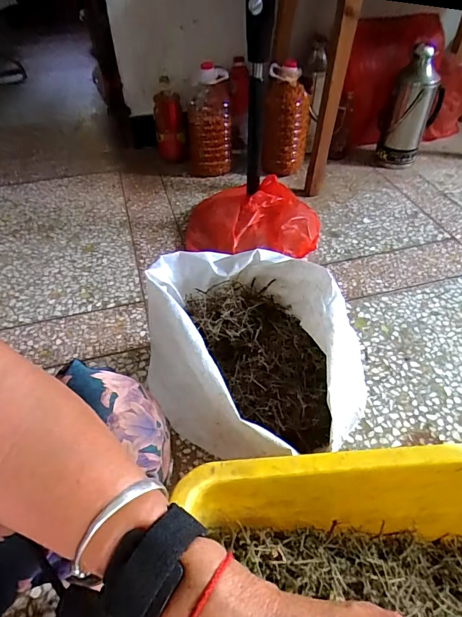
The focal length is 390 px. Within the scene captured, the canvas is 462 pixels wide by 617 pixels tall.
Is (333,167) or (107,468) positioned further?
(333,167)

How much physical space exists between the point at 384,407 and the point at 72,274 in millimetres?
882

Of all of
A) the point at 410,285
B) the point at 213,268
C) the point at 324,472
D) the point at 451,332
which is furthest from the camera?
the point at 410,285

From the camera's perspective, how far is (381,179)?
132.5 cm

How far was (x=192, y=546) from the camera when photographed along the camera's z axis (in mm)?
202

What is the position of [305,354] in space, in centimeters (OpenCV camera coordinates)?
(11.1, 6.8, 58.3)

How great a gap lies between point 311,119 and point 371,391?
2.779 ft

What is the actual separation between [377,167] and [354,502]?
4.092 ft

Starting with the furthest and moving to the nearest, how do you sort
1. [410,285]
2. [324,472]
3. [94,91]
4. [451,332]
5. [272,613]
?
[94,91] → [410,285] → [451,332] → [324,472] → [272,613]

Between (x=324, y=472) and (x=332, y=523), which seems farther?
(x=332, y=523)

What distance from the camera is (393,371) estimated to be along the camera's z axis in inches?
33.30

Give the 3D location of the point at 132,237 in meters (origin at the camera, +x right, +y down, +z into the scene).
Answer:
(-0.307, -0.222, 1.223)

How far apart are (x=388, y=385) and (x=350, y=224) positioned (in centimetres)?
54.3

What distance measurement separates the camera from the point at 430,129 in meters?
1.401

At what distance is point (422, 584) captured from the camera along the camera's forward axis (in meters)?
0.385

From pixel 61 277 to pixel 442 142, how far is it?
1383 mm

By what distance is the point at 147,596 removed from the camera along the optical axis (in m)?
0.187

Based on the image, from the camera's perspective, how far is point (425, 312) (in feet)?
3.101

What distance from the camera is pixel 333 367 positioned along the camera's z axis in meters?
0.497

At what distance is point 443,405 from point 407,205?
0.686m

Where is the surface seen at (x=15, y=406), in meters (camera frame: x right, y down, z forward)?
(-0.132, 0.060, 0.241)

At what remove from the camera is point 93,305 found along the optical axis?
1.023m

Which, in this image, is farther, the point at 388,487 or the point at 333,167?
the point at 333,167
